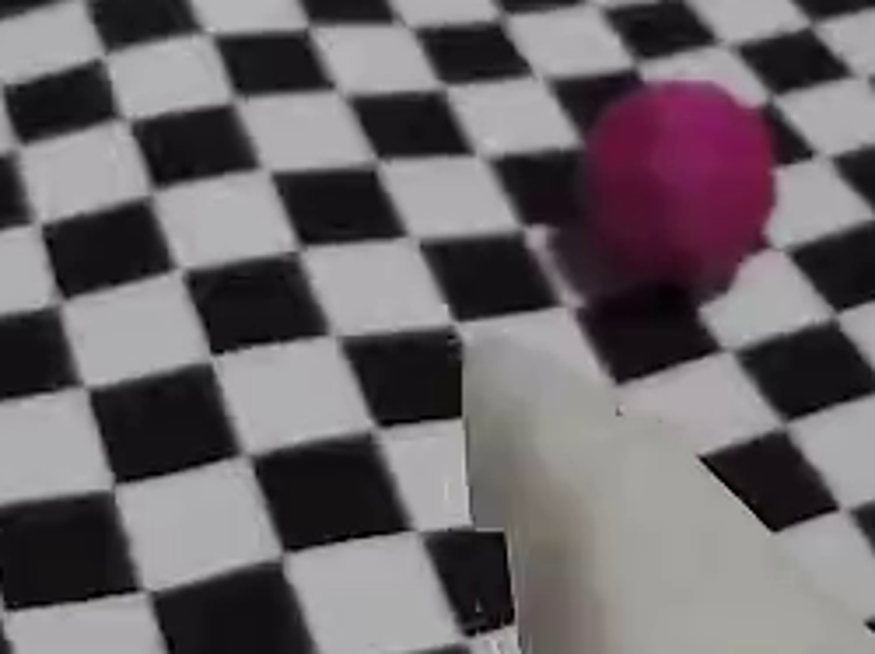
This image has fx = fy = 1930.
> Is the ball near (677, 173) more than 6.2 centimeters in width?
Nope.
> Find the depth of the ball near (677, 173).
Approx. 11.7 inches.
